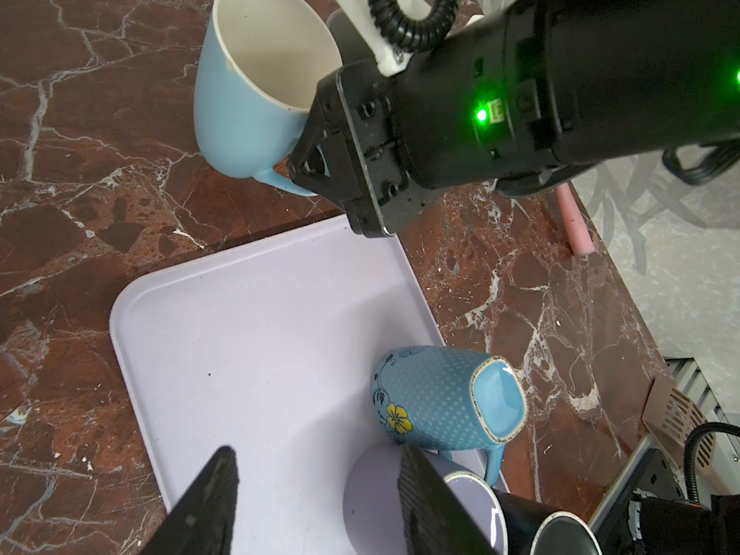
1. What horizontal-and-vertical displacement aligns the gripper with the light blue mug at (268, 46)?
32mm to the left / 110mm up
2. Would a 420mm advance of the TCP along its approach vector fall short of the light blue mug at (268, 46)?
no
